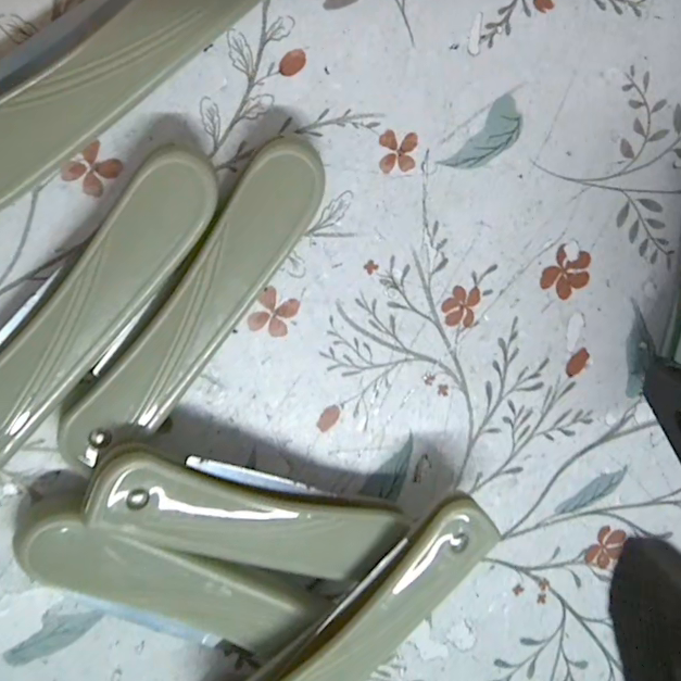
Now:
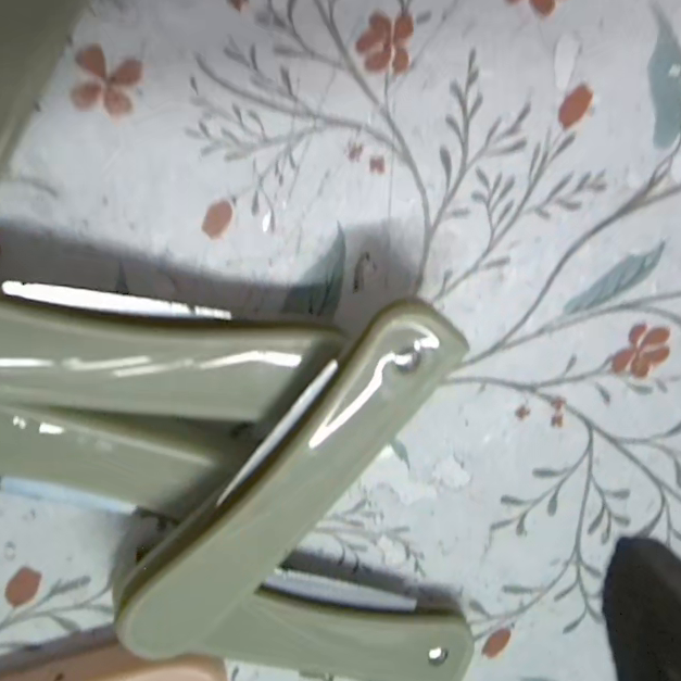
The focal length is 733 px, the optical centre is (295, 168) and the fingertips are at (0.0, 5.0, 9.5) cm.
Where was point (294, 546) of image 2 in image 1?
out of view
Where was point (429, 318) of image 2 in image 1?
[476, 510]
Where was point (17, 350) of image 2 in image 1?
[191, 509]
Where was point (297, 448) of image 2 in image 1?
[372, 605]
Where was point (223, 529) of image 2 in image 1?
[309, 669]
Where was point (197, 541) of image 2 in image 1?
[286, 678]
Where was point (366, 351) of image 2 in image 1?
[432, 532]
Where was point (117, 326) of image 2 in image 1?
[261, 497]
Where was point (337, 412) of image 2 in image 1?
[405, 578]
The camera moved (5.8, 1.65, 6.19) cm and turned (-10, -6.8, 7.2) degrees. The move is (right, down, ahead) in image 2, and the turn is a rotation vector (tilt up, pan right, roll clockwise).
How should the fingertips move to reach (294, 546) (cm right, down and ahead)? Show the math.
Match in image 1: out of view, so can't triangulate
Depth ≈ 17.2 cm
Right of the camera ≈ 0.0 cm
Down from the camera ≈ 8.3 cm
From the fingertips = (right, down, depth) - fingertips = (0.0, 8.3, 17.2) - (0.0, 5.0, 9.5) = (0.0, 3.3, 7.7) cm
Between the fingers? no
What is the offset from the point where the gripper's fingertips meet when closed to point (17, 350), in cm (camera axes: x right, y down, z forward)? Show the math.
Match in image 1: (191, 509)
Lens distortion: small
Corrected for the turn = (191, 509) rotated by (10, 6.8, -7.2) degrees = (315, 366)
Shift in x = 315 - 17 = 298 px
Pixels from centre = 315 - 295 = 20 px
Depth = (focal length × move right - pixels from centre × move ahead) / shift = (733 × 5.8 - 20 × 6.19) / 298 = (4251.4 - 123.8) / 298 = 4127.6 / 298 = 13.9 cm
Right of the camera ≈ -5.2 cm
Down from the camera ≈ 3.2 cm
From the fingertips = (right, down, depth) - fingertips = (-5.2, 3.2, 13.9) - (0.0, 5.0, 9.5) = (-5.2, -1.8, 4.4) cm
Between the fingers? no
